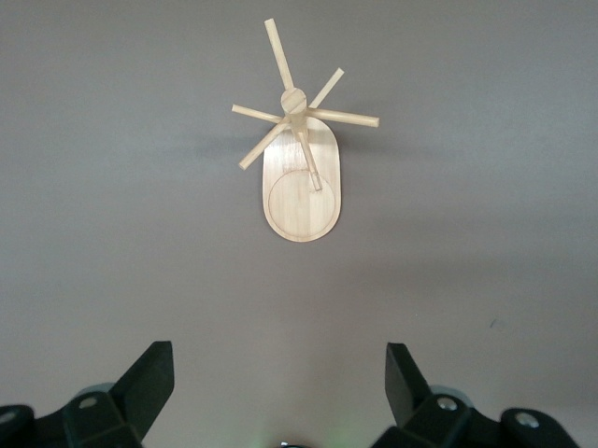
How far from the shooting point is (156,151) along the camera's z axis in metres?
0.65

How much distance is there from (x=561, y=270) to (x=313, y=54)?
0.59 metres

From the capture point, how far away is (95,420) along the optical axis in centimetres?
9.6

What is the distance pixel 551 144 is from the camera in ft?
2.07

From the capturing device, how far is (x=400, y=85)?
24.52 inches

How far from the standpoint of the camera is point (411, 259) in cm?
66.5

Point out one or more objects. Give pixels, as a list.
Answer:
- rack (302, 154)

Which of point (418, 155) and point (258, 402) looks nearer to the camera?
point (418, 155)

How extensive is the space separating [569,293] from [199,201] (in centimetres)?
70.5

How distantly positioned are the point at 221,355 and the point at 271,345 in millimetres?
99

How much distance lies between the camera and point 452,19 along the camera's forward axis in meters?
0.61

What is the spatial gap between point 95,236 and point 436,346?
67.7 cm

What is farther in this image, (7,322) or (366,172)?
(7,322)

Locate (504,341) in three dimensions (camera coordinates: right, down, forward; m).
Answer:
(0.385, 0.216, 0.684)

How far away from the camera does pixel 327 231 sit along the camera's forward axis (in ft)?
2.13

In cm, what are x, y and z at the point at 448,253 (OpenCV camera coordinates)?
(26.8, 4.7, 66.2)

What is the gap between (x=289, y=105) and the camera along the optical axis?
0.35m
